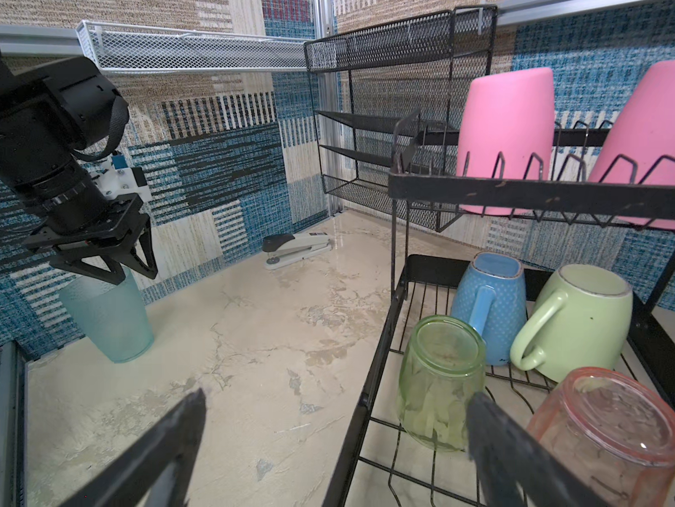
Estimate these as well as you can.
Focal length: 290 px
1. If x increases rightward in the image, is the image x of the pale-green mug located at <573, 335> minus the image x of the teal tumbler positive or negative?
Positive
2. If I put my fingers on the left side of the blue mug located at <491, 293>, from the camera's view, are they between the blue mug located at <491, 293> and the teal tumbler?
Yes
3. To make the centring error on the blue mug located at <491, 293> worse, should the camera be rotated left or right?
Left
